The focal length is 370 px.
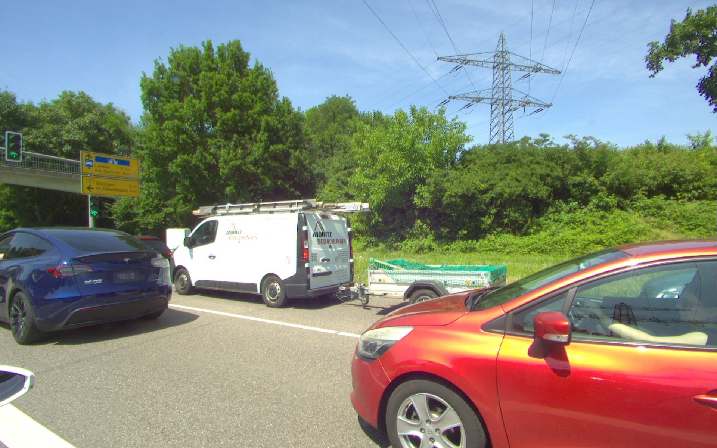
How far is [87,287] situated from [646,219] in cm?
1991

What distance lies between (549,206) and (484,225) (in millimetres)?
3840

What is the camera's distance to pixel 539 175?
16328 millimetres

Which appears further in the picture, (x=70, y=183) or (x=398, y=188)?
(x=70, y=183)

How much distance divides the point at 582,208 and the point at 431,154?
7780 mm

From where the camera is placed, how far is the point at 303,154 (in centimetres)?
2633

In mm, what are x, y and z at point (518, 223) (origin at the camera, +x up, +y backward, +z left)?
(359, -18535, -8071)

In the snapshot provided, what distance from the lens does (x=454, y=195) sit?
1738 centimetres

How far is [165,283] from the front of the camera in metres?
5.91

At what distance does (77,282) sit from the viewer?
4.96m

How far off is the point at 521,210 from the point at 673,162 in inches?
317

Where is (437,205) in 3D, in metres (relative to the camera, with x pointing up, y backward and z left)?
(1.21, -18.21, -3.92)

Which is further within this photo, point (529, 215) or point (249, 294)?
point (529, 215)

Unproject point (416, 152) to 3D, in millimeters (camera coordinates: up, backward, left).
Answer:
(3850, -18855, -2987)

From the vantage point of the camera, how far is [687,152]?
63.3 feet

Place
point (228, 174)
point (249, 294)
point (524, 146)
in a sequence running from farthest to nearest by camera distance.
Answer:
point (228, 174)
point (524, 146)
point (249, 294)

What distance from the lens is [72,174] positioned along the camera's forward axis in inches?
1131

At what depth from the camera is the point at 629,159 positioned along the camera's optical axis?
20.4m

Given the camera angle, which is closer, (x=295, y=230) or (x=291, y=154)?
(x=295, y=230)

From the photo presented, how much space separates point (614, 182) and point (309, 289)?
648 inches

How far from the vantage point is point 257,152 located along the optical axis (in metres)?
22.8

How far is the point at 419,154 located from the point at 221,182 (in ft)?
44.8

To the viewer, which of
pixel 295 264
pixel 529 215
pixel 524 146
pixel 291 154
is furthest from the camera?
pixel 291 154
